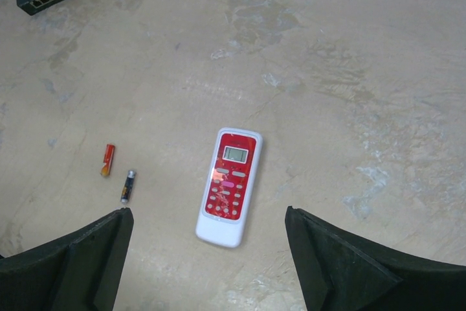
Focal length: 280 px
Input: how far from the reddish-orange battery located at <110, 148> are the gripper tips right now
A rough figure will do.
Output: I'd put it at 11 inches.
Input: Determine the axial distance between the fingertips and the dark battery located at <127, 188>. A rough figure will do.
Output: It's 5 inches.
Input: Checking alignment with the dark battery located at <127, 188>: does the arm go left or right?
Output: I'm going with left.
